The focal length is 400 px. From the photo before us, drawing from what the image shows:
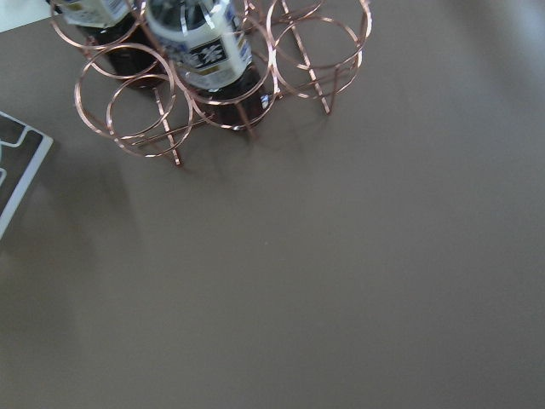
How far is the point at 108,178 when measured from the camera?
0.438m

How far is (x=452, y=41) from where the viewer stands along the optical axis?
1.448 feet

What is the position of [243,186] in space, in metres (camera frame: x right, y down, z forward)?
(-0.032, -0.022, 0.430)

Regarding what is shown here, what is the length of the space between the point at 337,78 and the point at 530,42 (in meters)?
0.218

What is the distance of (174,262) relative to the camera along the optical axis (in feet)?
1.383

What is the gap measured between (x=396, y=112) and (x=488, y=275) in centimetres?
19.6

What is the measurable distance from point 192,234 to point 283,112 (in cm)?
16.6

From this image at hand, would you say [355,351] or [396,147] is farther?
[396,147]

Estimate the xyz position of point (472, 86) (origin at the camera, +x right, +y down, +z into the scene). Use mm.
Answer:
(218, -132, 433)

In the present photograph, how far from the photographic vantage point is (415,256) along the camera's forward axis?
41.1cm

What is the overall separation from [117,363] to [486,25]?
0.544 metres

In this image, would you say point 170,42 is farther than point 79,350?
No

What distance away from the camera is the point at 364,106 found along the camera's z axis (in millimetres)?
435

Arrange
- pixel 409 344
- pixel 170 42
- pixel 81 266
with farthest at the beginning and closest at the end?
pixel 81 266 > pixel 409 344 > pixel 170 42

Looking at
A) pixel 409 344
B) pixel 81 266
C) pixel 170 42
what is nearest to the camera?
pixel 170 42

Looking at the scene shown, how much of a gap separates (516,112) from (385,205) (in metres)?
0.176

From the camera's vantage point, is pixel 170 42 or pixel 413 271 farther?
pixel 413 271

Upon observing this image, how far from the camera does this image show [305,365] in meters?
0.400

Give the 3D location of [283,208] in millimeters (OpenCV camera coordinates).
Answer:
(11, 2, 424)

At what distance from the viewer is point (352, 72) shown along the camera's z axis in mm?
442

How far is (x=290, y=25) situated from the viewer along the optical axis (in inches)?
17.61

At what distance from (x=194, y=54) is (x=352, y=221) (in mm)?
227

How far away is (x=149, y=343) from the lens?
411 mm
